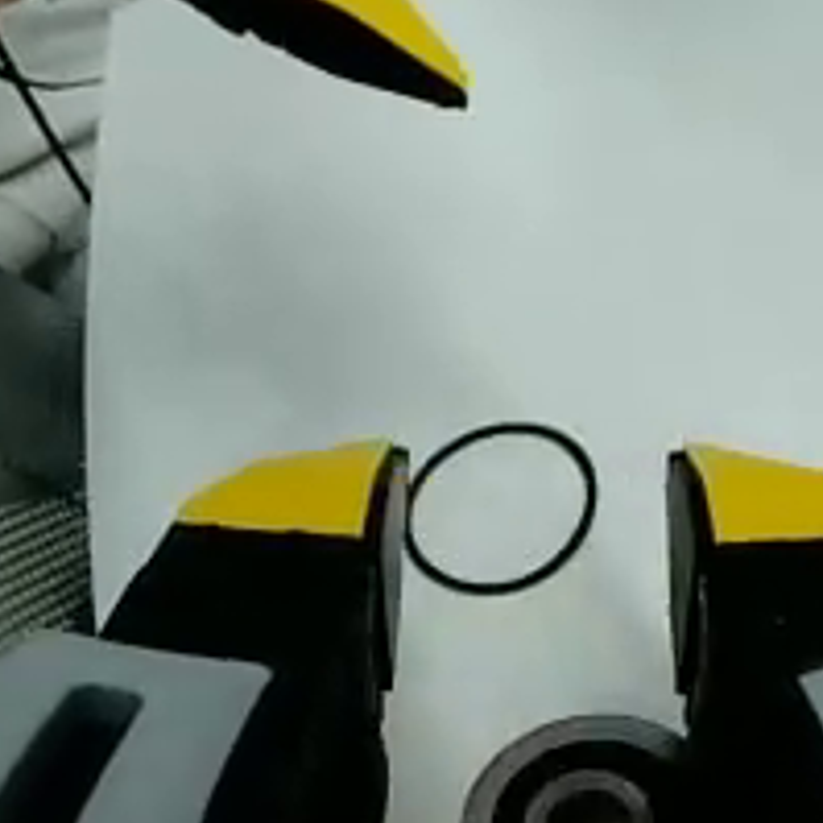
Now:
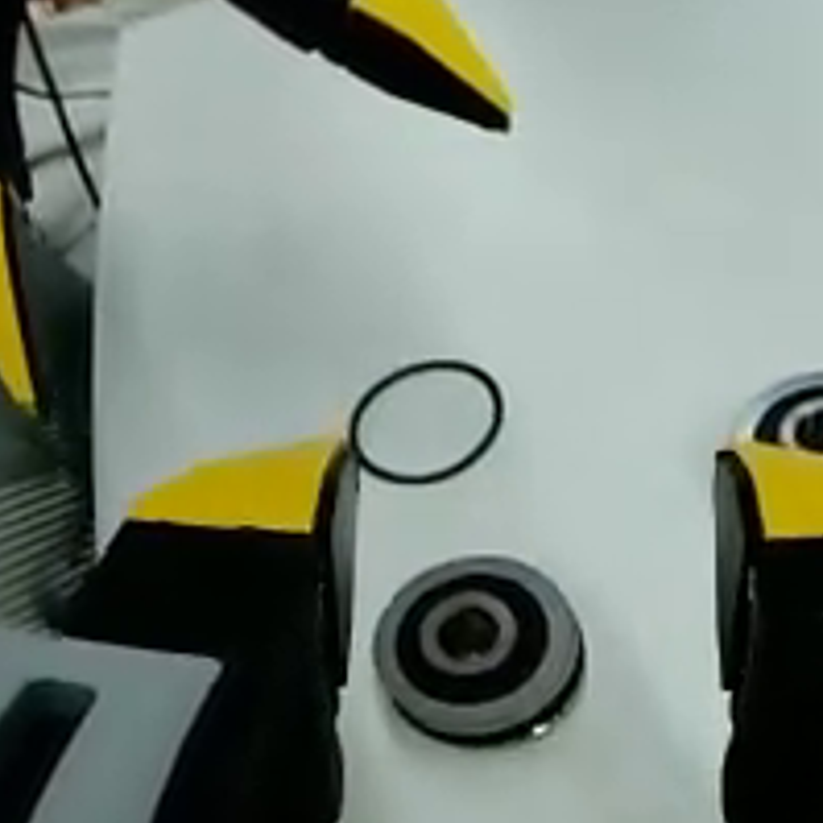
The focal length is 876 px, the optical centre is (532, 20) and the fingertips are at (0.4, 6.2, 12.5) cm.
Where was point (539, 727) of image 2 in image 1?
out of view
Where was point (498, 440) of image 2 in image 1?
[593, 529]
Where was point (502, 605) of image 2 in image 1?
[632, 788]
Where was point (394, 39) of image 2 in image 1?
[330, 14]
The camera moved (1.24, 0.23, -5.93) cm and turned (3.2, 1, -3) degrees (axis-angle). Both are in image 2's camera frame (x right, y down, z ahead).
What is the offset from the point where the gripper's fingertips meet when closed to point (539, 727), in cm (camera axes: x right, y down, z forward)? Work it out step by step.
In image 1: out of view, so can't triangulate
Estimated depth ~ 13.2 cm
Right of the camera ~ 0.1 cm
Down from the camera ~ 14.0 cm
From the fingertips = (right, down, depth) - fingertips = (0.1, 14.0, 13.2) - (0.4, 6.2, 12.5) = (-0.3, 7.8, 0.7) cm
Between the fingers? no
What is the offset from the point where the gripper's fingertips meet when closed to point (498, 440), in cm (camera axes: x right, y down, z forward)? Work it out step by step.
In image 1: (593, 529)
Lens distortion: too large to triangulate
Estimated depth ~ 21.0 cm
Right of the camera ~ -0.9 cm
Down from the camera ~ 11.0 cm
From the fingertips = (right, down, depth) - fingertips = (-0.9, 11.0, 21.0) - (0.4, 6.2, 12.5) = (-1.3, 4.8, 8.5) cm
Between the fingers? no
